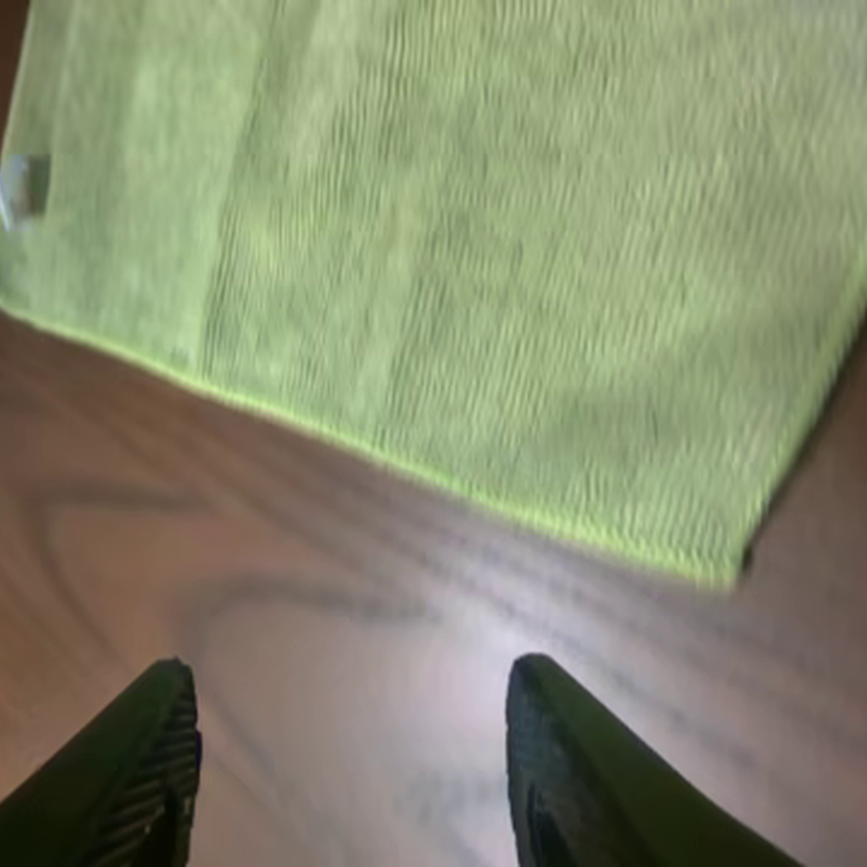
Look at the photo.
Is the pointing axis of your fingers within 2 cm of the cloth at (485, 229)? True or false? false
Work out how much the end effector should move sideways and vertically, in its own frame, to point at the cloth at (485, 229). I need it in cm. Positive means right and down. (3.4, -3.7)
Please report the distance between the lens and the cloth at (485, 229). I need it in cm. 18.7
